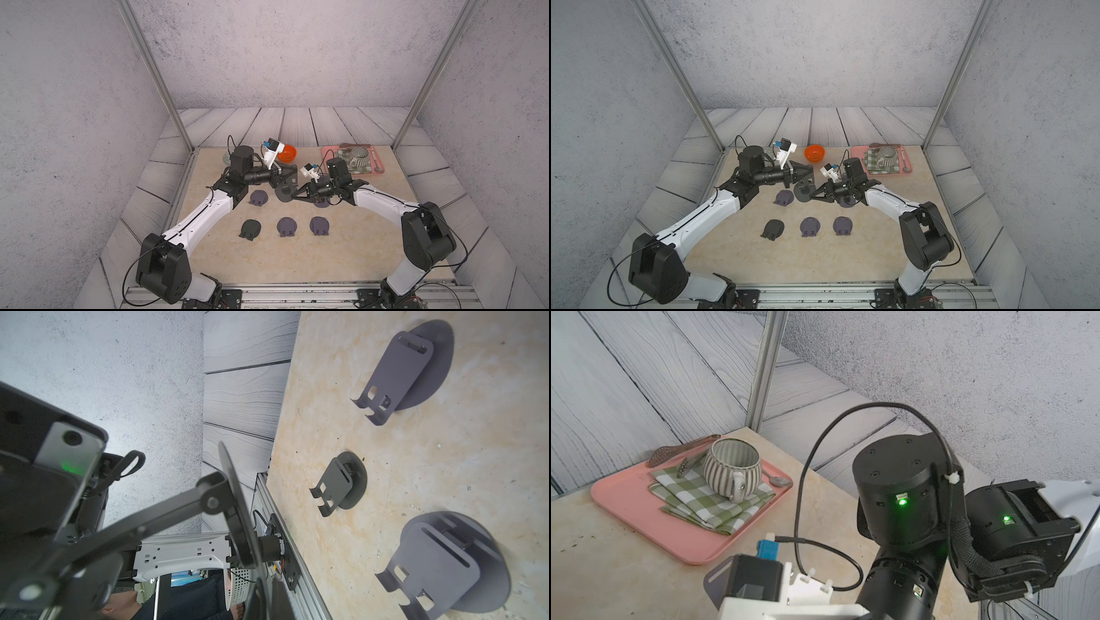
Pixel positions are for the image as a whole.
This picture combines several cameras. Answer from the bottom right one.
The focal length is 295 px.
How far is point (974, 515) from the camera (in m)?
0.223
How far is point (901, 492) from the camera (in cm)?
16.6
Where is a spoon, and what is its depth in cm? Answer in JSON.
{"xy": [779, 481], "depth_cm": 63.5}
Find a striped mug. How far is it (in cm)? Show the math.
Position in the image: (731, 469)
Edges: (714, 491), (751, 446)
Span in pixels = sqrt((751 - 714)**2 + (491 - 446)**2) = 58 px
True span ~ 10.1 cm
Depth = focal length * true span / span in pixels = 295 * 10.1 / 58 = 51.4 cm
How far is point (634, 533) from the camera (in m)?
0.429
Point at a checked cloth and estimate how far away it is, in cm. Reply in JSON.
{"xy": [706, 511], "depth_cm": 49.2}
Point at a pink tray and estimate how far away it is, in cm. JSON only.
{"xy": [623, 496], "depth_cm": 45.6}
